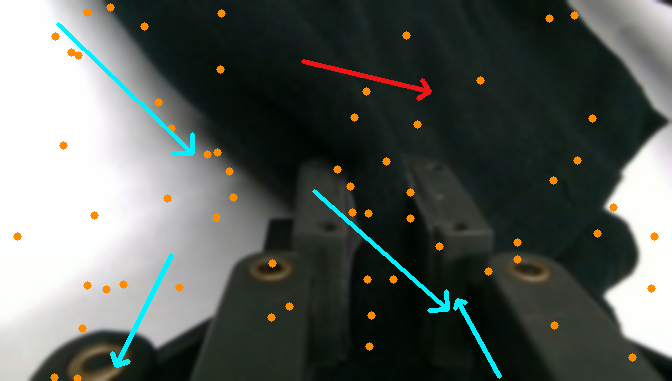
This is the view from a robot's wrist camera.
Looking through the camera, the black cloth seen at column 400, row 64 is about 18.2 cm away.
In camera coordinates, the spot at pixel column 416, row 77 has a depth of 18.4 cm.
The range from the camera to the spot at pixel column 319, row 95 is 10.9 cm.
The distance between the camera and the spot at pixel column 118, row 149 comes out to 13.1 cm.
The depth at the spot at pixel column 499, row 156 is 18.8 cm.
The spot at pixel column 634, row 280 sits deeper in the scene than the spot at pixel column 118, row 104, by 6.6 cm.
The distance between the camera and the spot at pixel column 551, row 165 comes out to 19.8 cm.
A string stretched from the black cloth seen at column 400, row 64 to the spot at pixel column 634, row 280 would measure 13.2 cm.
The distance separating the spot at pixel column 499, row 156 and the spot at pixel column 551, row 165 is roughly 2.6 cm.
